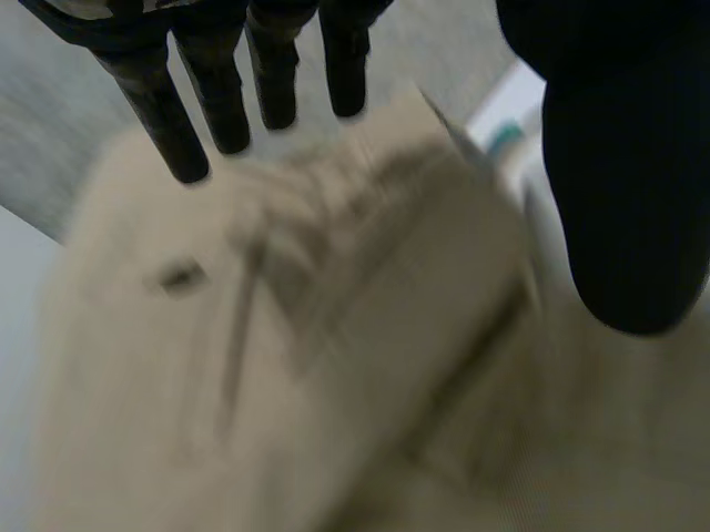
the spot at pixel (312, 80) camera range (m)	0.492
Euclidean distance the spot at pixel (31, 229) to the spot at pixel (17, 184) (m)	0.053
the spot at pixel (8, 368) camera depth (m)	0.370
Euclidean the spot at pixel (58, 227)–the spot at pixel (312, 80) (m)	0.317
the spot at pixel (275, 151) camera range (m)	0.498
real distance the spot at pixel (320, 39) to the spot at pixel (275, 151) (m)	0.134
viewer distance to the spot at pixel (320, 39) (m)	0.485
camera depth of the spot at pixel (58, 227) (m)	0.456
